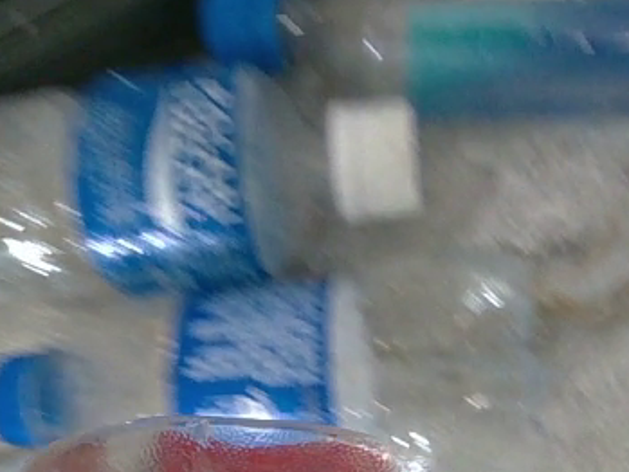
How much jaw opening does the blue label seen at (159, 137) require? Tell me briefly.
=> The real-world width of the blue label seen at (159, 137) is close to 1.7 in.
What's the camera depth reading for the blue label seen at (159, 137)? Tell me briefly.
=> The blue label seen at (159, 137) is at a depth of 7.0 in.
